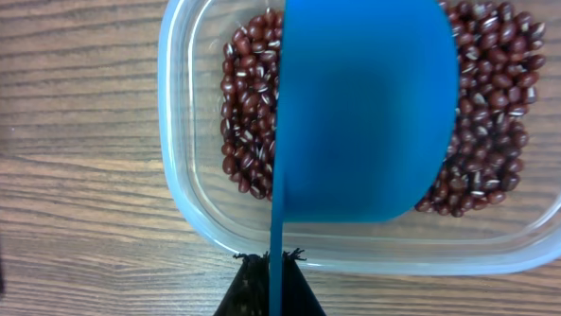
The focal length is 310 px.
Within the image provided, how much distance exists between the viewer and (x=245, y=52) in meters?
0.148

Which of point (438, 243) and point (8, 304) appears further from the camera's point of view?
point (8, 304)

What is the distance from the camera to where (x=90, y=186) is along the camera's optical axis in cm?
19.1

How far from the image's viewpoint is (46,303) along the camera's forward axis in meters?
0.211

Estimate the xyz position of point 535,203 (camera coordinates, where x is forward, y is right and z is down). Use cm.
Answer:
(18.2, 15.2, 2.7)

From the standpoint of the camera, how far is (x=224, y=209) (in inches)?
7.48

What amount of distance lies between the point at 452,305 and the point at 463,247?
4.1 cm

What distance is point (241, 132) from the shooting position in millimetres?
158

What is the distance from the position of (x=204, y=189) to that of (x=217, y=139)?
0.032m

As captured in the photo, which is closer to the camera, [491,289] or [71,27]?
[71,27]

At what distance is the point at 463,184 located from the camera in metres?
0.147

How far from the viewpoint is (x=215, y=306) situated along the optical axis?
0.206 m

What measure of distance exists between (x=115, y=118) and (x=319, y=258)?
0.151 meters

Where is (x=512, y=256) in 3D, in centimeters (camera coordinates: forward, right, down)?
(18.8, 14.3, 6.1)

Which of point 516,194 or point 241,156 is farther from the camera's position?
point 516,194

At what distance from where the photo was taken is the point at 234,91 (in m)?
0.154

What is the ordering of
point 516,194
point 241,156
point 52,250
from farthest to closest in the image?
point 52,250 → point 516,194 → point 241,156

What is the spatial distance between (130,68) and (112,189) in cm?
7.6

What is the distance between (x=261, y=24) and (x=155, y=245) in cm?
15.0

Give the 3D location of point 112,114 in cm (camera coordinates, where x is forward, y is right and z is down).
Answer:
(18.1, -10.0, -2.6)

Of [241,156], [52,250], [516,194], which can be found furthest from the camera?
[52,250]

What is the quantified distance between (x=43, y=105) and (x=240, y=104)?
125 mm

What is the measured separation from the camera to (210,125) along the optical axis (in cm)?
18.0
